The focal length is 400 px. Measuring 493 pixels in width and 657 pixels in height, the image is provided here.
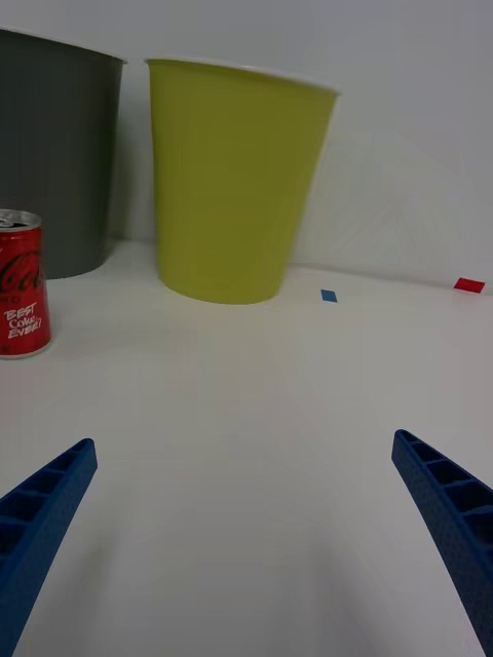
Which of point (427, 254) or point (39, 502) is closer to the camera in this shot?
point (39, 502)

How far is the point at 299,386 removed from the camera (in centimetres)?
33.8

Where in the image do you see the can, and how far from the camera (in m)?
(21, 285), 0.285 m

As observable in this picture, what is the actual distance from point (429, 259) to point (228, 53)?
40.0cm

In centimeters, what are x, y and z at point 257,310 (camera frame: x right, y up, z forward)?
(1.4, 2.1, 45.7)

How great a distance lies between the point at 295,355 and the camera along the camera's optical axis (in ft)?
1.248

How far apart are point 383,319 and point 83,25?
0.502 meters

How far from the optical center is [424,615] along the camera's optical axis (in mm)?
187

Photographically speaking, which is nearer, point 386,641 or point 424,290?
point 386,641

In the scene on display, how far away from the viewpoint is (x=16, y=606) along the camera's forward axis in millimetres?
91

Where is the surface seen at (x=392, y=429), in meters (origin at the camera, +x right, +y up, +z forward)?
(0.112, -0.076, 0.305)

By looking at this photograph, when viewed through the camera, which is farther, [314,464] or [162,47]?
[162,47]

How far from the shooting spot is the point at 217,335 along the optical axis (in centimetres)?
39.5

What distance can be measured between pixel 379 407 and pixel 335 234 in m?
0.340

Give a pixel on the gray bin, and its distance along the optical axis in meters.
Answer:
(51, 154), 0.385 meters

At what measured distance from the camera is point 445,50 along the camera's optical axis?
47.7 centimetres

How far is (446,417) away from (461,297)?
34.2 centimetres

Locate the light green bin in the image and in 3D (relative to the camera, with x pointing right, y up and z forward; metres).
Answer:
(237, 185), at (-0.007, 0.141, 0.393)

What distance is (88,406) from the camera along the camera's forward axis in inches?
11.01

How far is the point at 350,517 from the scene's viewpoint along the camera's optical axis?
0.753ft
